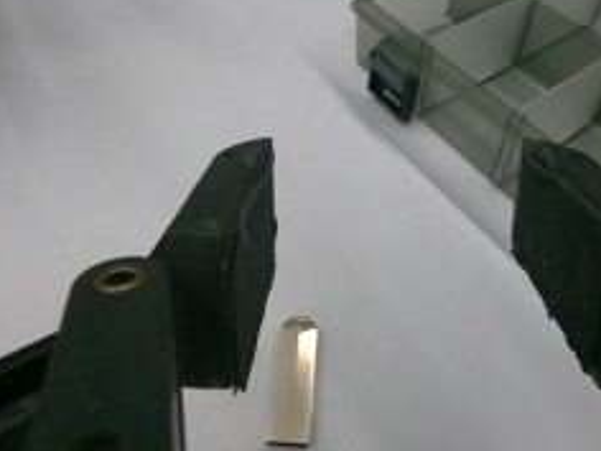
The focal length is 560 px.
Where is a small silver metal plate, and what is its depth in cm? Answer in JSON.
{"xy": [299, 337], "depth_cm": 17.6}
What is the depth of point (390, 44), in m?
0.23
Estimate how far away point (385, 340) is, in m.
0.18
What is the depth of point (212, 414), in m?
0.16
